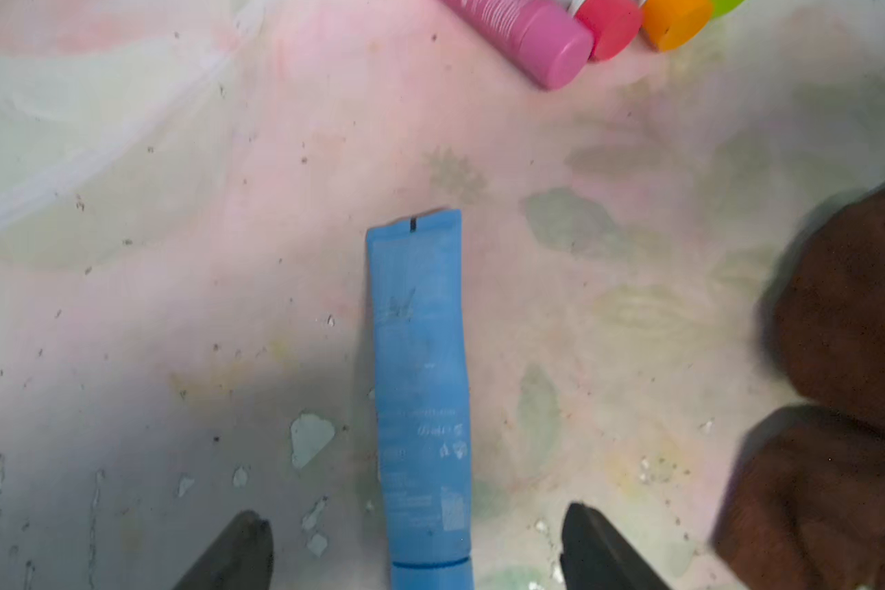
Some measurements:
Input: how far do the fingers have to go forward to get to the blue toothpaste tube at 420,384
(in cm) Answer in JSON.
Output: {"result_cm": 6.8}
